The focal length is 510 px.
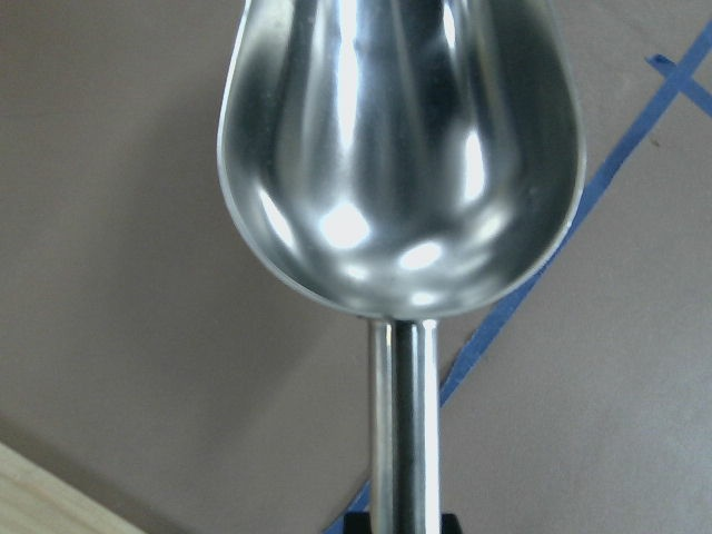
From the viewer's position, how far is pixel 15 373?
0.233 m

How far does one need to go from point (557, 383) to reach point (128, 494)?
213mm

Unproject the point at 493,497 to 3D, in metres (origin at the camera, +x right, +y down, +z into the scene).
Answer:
(0.067, 0.115, 0.253)

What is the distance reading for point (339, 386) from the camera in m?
0.249

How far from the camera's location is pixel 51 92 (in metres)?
0.241

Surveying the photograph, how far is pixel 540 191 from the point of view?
13.4 cm

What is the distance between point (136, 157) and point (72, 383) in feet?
0.357

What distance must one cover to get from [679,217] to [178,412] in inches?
10.72

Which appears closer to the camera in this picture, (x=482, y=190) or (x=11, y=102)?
(x=482, y=190)

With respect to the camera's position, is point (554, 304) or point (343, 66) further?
point (554, 304)

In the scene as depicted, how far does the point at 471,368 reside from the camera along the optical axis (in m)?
0.255

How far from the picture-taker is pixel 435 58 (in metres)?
0.141

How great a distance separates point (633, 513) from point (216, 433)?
213 mm

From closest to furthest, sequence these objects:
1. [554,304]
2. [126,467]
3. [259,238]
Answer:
[259,238] → [126,467] → [554,304]

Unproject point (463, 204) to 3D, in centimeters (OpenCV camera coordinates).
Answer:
(2.7, -1.6, 13.3)

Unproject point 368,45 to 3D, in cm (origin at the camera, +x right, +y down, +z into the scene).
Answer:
(0.3, -6.1, 14.1)

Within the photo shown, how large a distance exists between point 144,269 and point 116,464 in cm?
9.0

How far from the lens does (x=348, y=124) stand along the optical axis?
0.449 feet

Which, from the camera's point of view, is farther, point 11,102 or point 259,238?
point 11,102

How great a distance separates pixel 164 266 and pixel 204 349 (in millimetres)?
44

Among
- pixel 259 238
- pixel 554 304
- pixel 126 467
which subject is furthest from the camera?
pixel 554 304

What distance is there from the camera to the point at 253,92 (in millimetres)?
134

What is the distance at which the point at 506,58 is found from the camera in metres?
0.141
